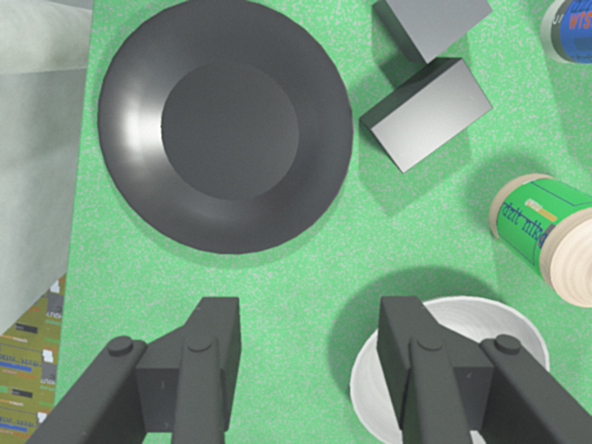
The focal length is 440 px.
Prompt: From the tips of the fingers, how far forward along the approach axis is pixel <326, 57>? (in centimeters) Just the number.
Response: 25.1

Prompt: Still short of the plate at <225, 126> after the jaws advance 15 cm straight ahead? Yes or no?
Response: yes

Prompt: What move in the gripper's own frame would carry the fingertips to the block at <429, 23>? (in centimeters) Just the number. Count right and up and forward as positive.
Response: [8.6, 7.5, 22.4]

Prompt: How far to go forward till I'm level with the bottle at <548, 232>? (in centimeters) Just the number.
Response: 18.7

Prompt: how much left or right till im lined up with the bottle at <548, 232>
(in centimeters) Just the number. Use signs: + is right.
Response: 17.3

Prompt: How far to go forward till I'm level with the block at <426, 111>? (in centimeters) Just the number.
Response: 21.7

